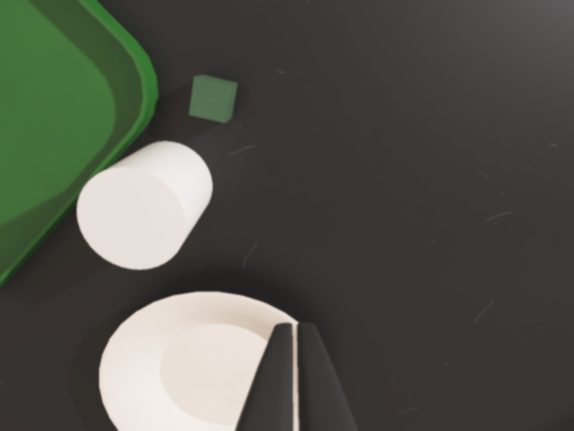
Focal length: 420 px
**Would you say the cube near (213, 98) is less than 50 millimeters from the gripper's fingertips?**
no

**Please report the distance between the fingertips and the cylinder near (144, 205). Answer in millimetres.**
roughly 100 millimeters

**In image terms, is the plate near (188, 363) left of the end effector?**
yes

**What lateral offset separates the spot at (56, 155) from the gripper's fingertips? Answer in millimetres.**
From here, 134 millimeters to the left.

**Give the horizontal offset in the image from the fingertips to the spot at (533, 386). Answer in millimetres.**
Best guess: 165 millimeters to the right.

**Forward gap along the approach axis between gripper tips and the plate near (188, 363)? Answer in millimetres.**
124 millimeters.

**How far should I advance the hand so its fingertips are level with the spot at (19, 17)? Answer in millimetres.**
Close to 136 millimeters.

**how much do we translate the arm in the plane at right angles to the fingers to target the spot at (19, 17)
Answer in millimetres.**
You'd go 139 millimeters to the left and 87 millimeters up.

